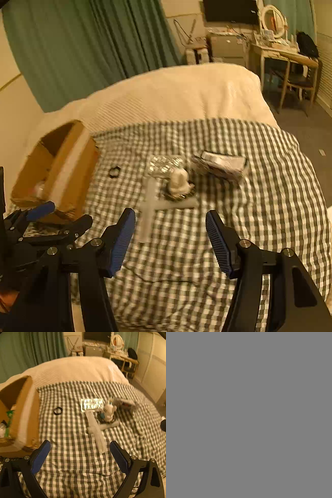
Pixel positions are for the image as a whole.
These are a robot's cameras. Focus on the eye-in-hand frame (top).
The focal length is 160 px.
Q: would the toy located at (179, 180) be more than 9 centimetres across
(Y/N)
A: N
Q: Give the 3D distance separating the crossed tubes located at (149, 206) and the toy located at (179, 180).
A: 8.8 centimetres
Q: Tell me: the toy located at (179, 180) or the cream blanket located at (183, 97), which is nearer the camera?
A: the toy
